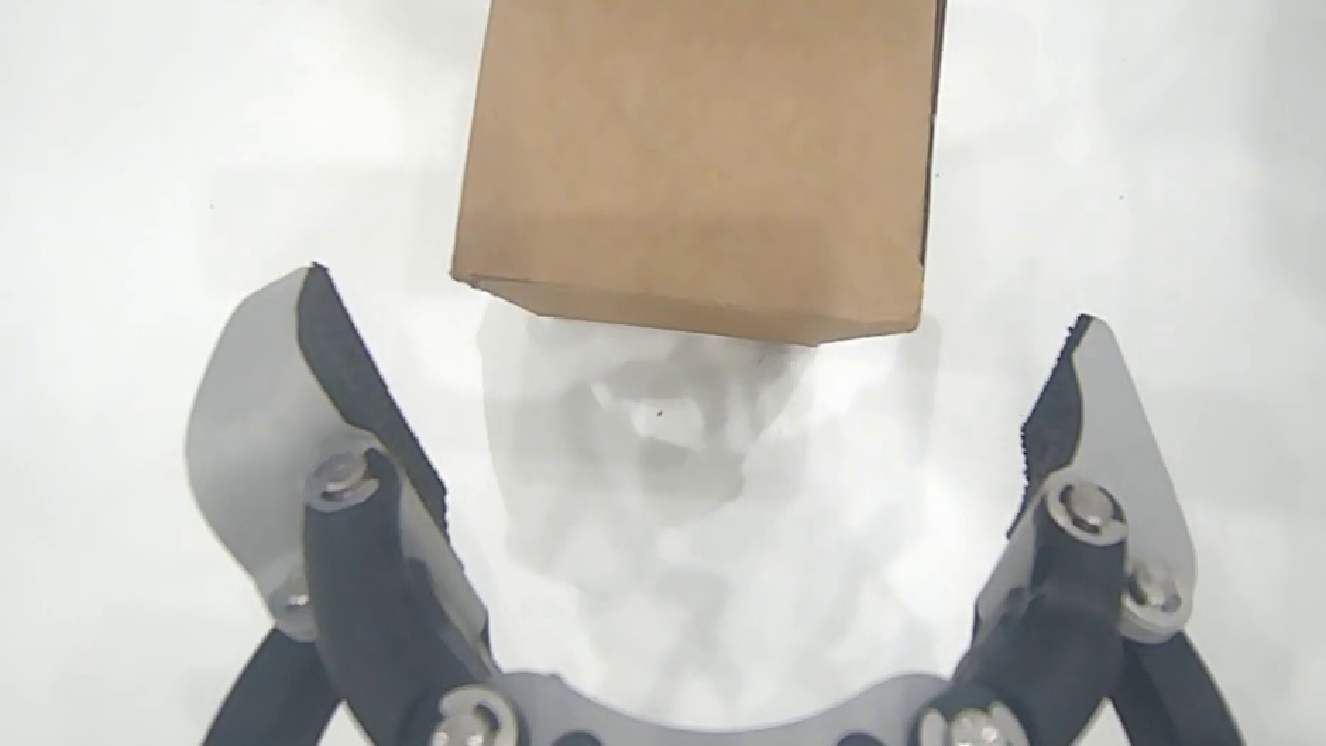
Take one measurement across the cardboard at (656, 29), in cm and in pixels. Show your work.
Real span ≈ 8.2 cm
Edges: (489, 10), (938, 62)
Span in pixels = √((938 - 489)² + (62 - 10)²) = 452 px
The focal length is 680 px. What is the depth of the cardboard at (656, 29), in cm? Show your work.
Distance = focal length × real span / span in pixels = 680 × 8.2 / 452 = 12.3 cm
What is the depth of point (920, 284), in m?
0.121
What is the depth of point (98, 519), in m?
0.170
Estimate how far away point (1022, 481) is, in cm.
20.1
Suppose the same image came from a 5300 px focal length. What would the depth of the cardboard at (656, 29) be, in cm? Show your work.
Distance = focal length × real span / span in pixels = 5300 × 8.2 / 452 = 96.2 cm
